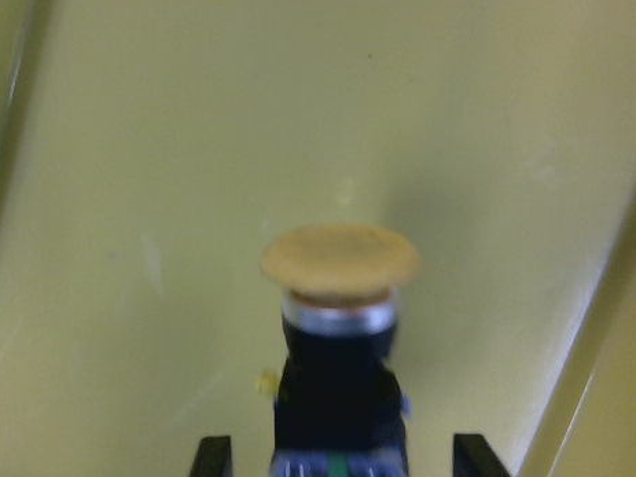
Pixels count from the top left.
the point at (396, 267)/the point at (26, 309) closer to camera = point at (396, 267)
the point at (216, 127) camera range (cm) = 20.0
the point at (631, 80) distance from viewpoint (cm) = 21.0
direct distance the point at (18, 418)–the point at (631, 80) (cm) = 23.1
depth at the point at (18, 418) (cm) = 21.2
